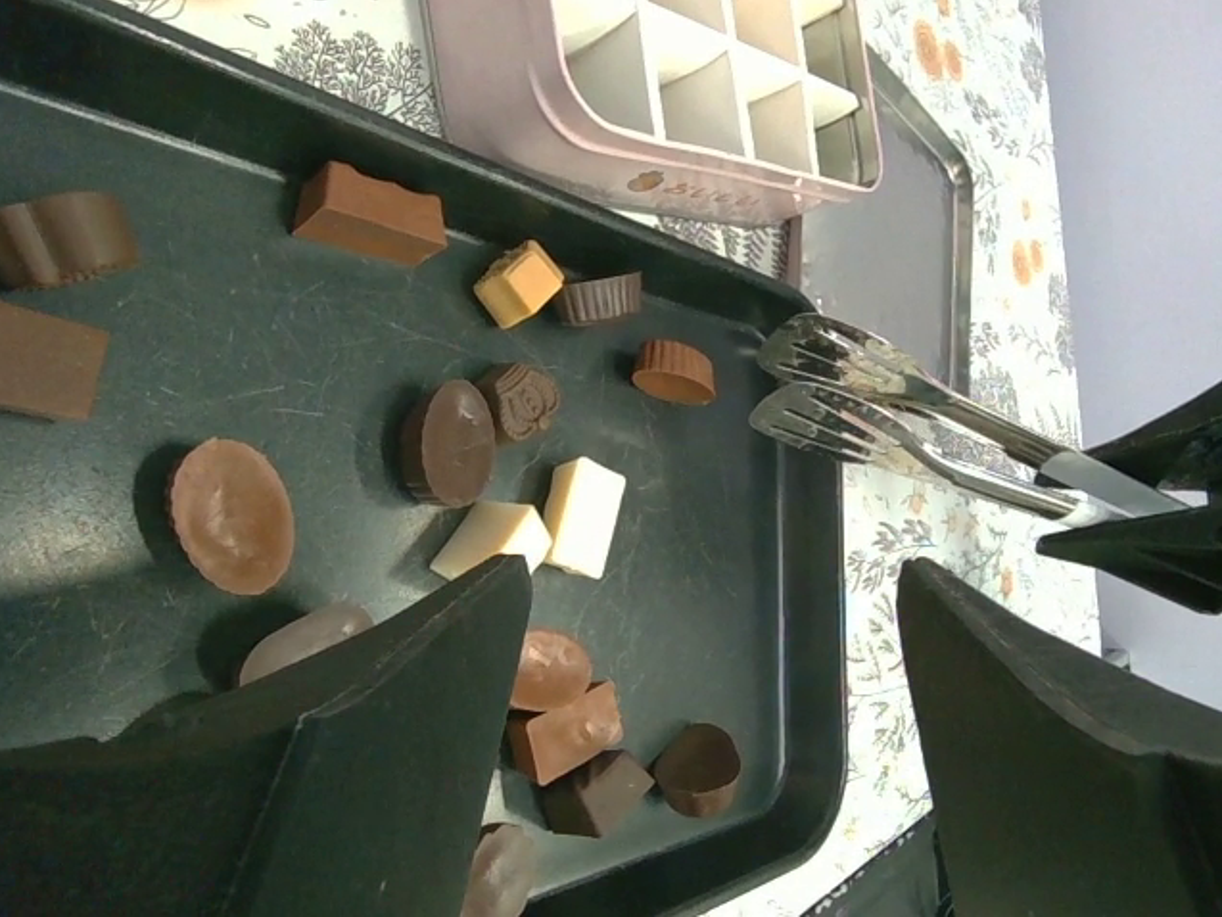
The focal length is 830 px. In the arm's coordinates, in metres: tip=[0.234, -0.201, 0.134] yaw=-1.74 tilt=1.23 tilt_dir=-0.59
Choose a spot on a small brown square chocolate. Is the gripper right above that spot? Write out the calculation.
Small brown square chocolate: pixel (23, 359)
Spot straight below the gripper: (372, 579)
Offset right in the image ≈ -0.085 m
Offset up in the image ≈ 0.040 m
Image right, in the arm's axes = (cos(yaw), sin(yaw)) = (cos(-1.74), sin(-1.74)) = (-0.168, -0.986)
Image up, in the arm's axes = (-sin(yaw), cos(yaw)) = (0.986, -0.168)
Move = offset right × image right + offset up × image up = -0.085 × (-0.168, -0.986) + 0.040 × (0.986, -0.168) = (0.054, 0.077) m
Target = tip + move = (0.234, -0.201) + (0.054, 0.077) = (0.288, -0.124) m
Distance to move = √(0.054² + 0.077²) = 0.094 m
Lined up (within 0.02 m)? 0.094 ≥ 0.02, so no
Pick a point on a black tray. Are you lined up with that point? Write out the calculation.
Black tray: pixel (282, 340)
Spot straight below the gripper: (372, 579)
Offset right in the image ≈ -0.031 m
Offset up in the image ≈ 0.062 m
Image right, in the arm's axes = (cos(yaw), sin(yaw)) = (cos(-1.74), sin(-1.74)) = (-0.168, -0.986)
Image up, in the arm's axes = (-sin(yaw), cos(yaw)) = (0.986, -0.168)
Move = offset right × image right + offset up × image up = -0.031 × (-0.168, -0.986) + 0.062 × (0.986, -0.168) = (0.066, 0.020) m
Target = tip + move = (0.234, -0.201) + (0.066, 0.020) = (0.300, -0.181) m
Distance to move = √(0.066² + 0.020²) = 0.069 m
Lined up (within 0.02 m)? 0.069 ≥ 0.02, so no
